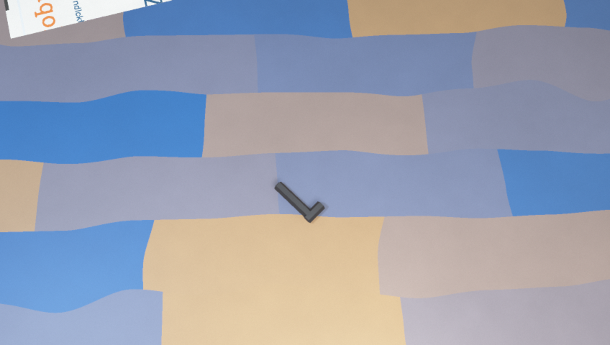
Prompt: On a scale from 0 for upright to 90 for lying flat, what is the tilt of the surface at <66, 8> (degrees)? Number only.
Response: 90

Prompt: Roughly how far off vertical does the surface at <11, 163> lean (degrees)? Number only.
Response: 90

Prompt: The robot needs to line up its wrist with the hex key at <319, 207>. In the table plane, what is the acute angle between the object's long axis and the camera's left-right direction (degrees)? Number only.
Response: 44

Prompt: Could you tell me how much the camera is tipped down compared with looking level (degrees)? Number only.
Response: 72

